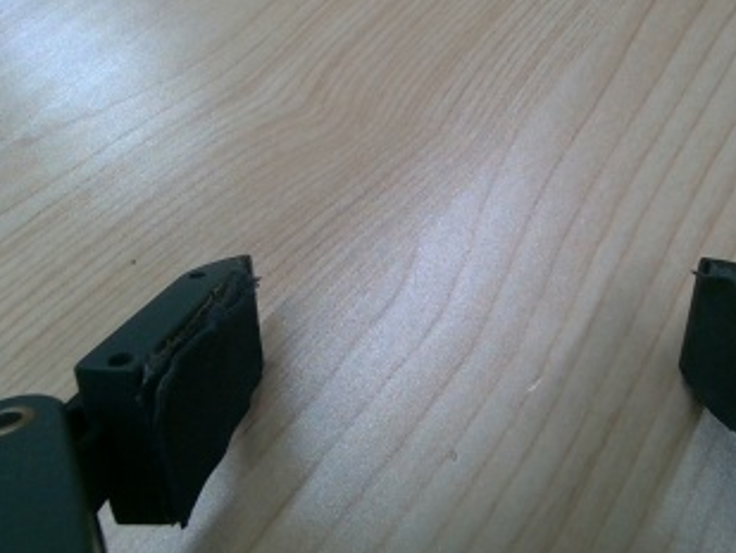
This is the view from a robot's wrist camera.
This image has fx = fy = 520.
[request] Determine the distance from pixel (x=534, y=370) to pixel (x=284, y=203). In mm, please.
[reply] 66 millimeters
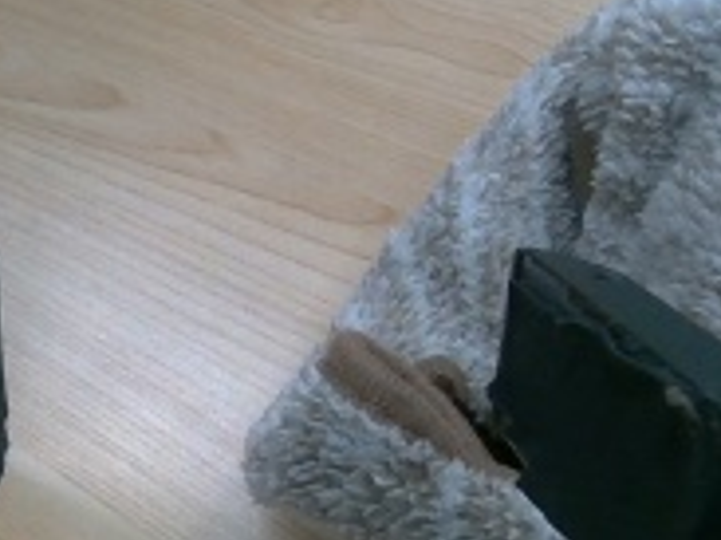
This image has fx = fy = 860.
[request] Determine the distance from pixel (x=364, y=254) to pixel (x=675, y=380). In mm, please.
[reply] 134 millimeters
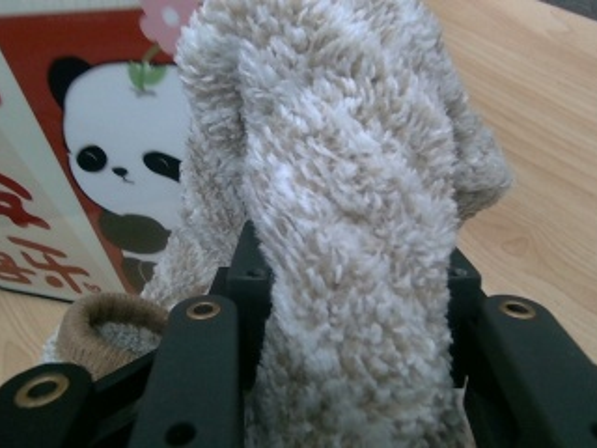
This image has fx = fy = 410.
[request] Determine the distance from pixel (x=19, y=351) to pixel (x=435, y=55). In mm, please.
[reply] 314 millimeters
